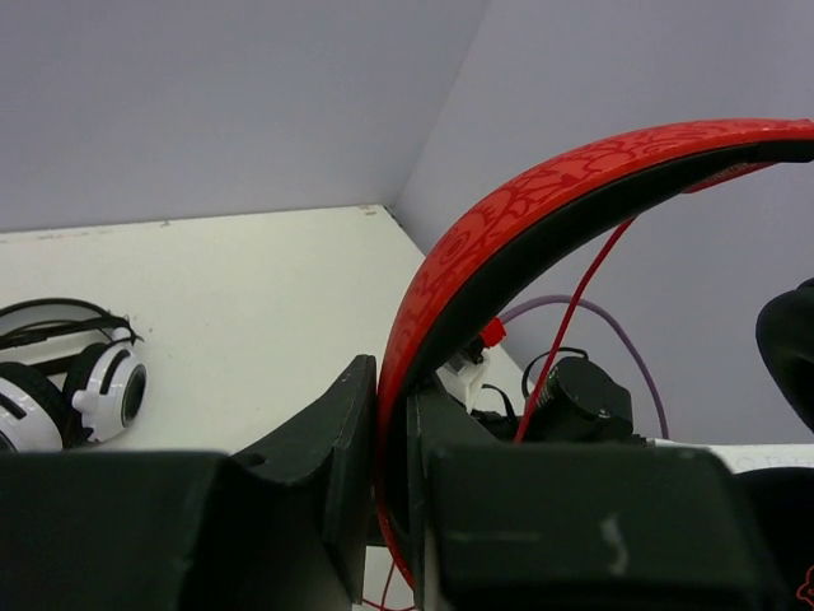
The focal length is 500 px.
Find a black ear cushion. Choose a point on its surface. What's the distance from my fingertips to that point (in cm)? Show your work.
Where the fingertips would meet: pixel (390, 366), depth ~ 14.9 cm
Black ear cushion: pixel (23, 376), depth ~ 43.6 cm
Ahead = object depth - fingertip depth = 43.6 - 14.9 = 28.7 cm
Right of the fingertips ~ -33.8 cm
Down from the fingertips ~ 4.1 cm
Distance = sqrt(ahead**2 + right**2 + down**2) = sqrt(28.7**2 + (-33.8)**2 + 4.1**2) = 44.5 cm
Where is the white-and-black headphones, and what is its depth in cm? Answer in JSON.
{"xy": [43, 419], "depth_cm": 43.2}
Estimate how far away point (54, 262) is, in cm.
63.9
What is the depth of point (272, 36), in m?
0.662
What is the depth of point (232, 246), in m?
0.797
